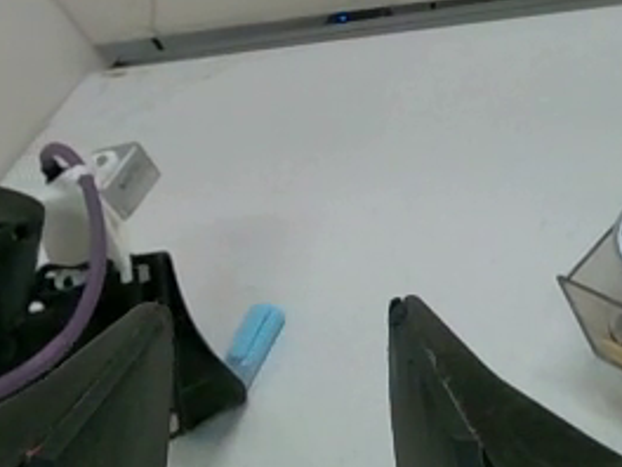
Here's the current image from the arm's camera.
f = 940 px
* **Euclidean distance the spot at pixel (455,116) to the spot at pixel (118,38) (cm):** 48.1
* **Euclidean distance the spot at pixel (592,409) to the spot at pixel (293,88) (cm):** 42.7
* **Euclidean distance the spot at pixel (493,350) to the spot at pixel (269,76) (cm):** 40.3
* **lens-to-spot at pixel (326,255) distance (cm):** 63.2
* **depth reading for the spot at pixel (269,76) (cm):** 83.3
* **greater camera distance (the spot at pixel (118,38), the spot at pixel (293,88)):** spot at pixel (118,38)
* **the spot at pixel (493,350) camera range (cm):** 51.4
